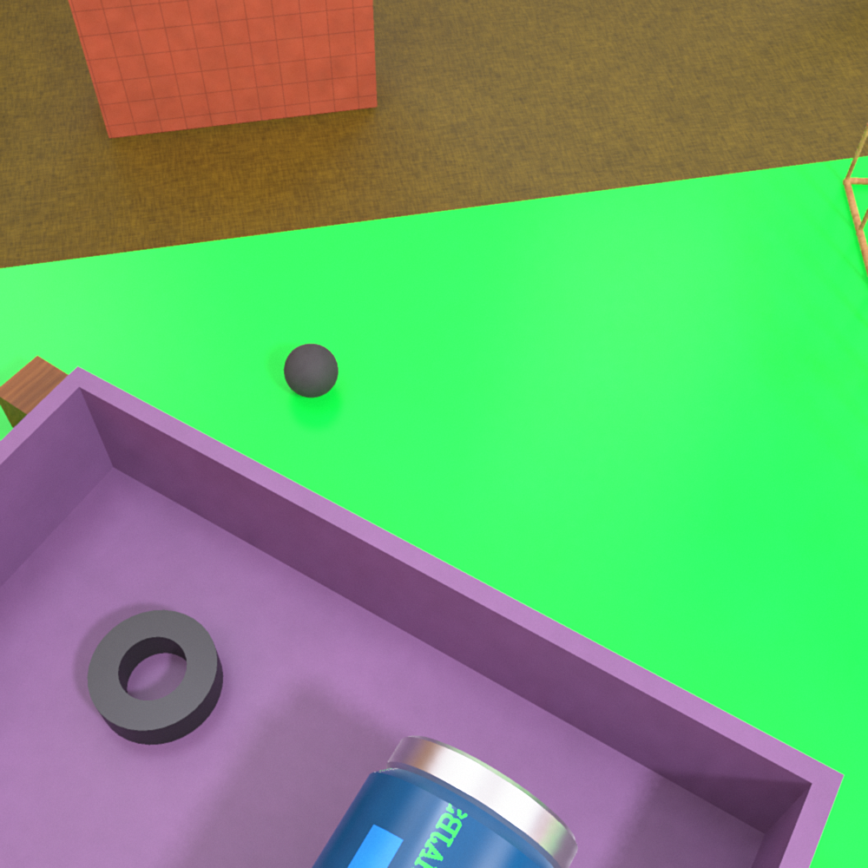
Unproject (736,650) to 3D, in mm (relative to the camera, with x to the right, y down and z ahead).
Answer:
(151, 108, 534)

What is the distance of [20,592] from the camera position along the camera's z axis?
54.7 centimetres

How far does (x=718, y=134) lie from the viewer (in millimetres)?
2073

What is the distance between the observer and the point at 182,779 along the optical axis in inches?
19.36

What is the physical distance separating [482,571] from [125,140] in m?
1.733

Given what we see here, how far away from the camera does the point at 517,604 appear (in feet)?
1.527

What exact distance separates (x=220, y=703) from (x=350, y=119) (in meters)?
1.746

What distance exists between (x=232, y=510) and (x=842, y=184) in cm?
47.8

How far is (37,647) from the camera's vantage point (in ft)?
1.737

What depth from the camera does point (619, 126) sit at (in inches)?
82.08

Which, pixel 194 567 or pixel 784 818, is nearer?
pixel 784 818

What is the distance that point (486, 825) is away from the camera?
377mm

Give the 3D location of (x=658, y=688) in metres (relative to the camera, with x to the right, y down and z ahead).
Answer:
(0.093, 0.106, 0.443)

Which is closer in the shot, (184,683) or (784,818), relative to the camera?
(784,818)

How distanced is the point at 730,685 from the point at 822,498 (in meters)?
0.128

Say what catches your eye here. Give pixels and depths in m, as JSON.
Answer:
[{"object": "ball", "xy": [311, 370], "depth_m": 0.601}]

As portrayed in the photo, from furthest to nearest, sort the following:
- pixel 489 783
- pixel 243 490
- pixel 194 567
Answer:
1. pixel 194 567
2. pixel 243 490
3. pixel 489 783

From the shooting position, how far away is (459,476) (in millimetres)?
594
